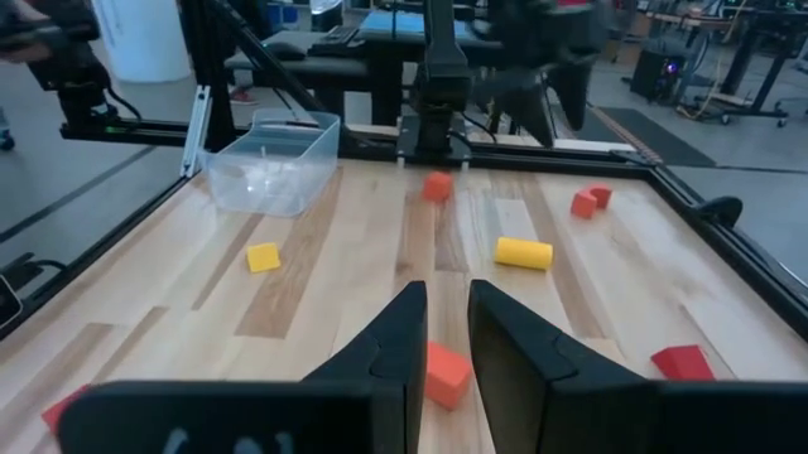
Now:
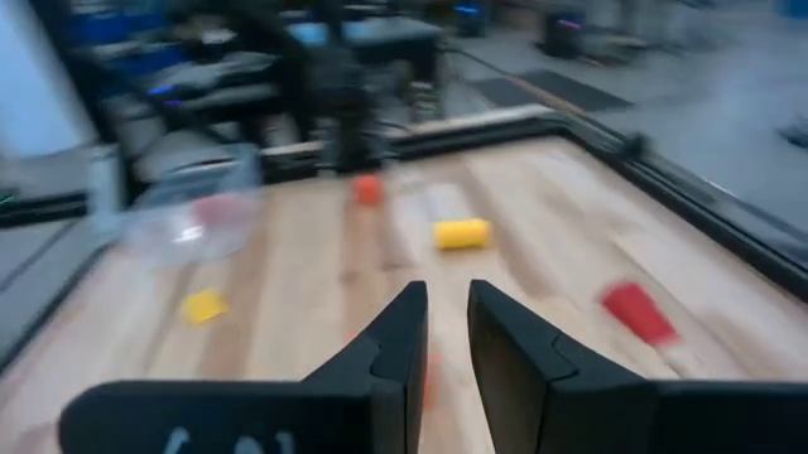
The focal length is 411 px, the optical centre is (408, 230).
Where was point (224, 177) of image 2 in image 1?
[305, 140]
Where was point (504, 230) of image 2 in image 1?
[565, 260]
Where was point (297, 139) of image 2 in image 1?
[371, 120]
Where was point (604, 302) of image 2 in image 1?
[654, 357]
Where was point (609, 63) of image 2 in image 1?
[702, 117]
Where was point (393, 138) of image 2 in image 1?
[472, 142]
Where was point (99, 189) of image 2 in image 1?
[191, 124]
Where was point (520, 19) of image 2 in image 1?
[618, 52]
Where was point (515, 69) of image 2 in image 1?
[601, 102]
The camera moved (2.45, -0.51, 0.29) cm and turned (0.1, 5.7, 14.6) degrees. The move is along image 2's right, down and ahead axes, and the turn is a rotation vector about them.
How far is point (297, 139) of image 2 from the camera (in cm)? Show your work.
Match in image 1: (371, 120)
Lens distortion: small
With the camera's turn undone = (371, 120) rotated by (-0.1, -5.7, -14.6) degrees = (303, 137)
Shift in x = 303 - 297 = 6 px, too small to triangulate
Depth by eye ≈ 112.8 cm
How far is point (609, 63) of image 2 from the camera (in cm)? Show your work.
Match in image 1: (702, 117)
Lens distortion: small
With the camera's turn undone = (702, 117) rotated by (-0.1, -5.7, -14.6) degrees = (610, 63)
Shift in x = 610 - 609 = 1 px, too small to triangulate
Depth by eye ≈ 450.2 cm
